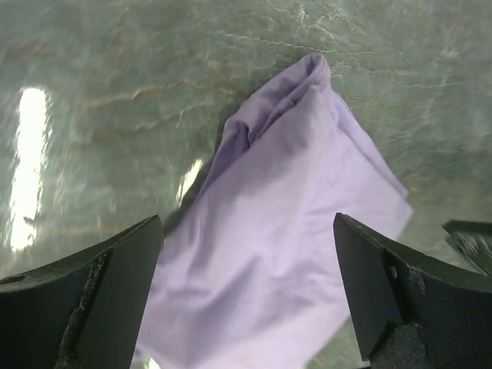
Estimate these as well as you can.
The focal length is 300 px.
If the hand keeps moving straight where it points, how far until the fingertips are level with the lavender cloth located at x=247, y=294? Reply in plain English.
Answer:
The gripper's remaining advance to be level with the lavender cloth is 8mm.
